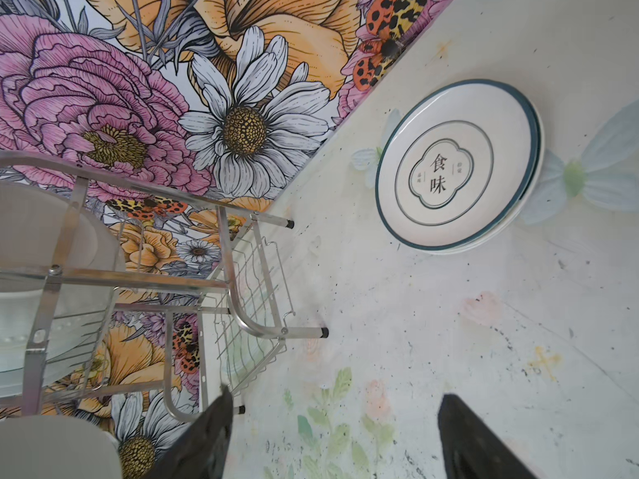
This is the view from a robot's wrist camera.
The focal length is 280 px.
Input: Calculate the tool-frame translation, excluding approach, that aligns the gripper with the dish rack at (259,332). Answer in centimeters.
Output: 9.9 cm to the left; 17.2 cm down
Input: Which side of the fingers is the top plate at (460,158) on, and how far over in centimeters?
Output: 14.3 cm to the right
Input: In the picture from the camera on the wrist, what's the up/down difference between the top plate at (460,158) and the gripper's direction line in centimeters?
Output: 3.5 cm up
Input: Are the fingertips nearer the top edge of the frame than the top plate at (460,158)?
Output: no
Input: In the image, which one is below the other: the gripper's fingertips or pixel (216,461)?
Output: pixel (216,461)
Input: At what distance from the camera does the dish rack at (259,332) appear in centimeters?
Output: approximately 37.4 cm
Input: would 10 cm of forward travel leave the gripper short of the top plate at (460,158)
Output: yes
